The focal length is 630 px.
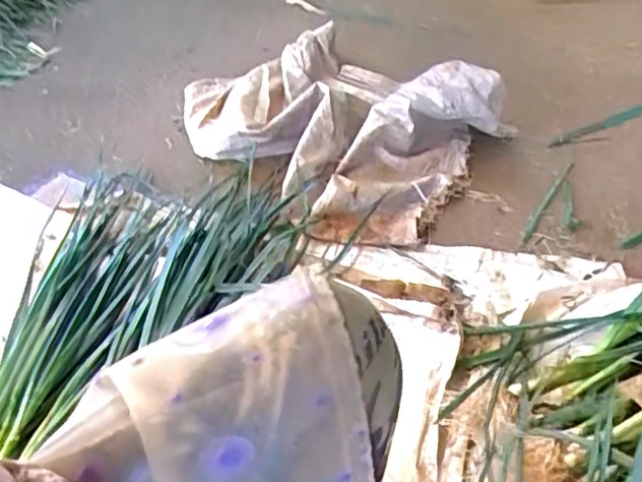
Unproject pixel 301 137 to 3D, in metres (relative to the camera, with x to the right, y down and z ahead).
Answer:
(-0.035, -0.185, 1.121)

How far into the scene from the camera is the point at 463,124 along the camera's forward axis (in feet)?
3.61

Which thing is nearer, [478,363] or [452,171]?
[478,363]

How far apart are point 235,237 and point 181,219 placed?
0.325ft

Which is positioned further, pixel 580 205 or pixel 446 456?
pixel 580 205

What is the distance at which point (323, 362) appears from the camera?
13.73 inches

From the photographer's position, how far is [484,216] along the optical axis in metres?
1.05

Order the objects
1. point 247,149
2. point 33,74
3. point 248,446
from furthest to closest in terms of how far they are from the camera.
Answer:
point 33,74, point 247,149, point 248,446

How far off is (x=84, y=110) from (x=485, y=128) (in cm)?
88.1

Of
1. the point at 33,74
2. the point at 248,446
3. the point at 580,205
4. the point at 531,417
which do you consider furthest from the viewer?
the point at 33,74

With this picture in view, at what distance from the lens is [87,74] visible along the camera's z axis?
1524 millimetres

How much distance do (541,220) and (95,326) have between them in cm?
71.8

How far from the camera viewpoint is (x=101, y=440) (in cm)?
34.8

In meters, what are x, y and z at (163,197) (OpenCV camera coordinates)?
(-0.284, -0.078, 1.123)

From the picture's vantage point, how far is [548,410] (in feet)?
2.40

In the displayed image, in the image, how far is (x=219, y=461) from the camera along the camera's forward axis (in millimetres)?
334

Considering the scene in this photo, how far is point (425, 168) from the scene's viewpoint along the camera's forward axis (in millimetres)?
1118

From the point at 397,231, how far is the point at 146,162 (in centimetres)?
56.7

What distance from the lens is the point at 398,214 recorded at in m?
1.04

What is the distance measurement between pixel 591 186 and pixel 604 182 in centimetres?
2.4

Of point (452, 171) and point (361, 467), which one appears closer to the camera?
point (361, 467)

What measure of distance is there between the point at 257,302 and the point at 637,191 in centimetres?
89.7

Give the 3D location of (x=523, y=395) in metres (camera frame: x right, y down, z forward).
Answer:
(0.235, 0.179, 0.725)
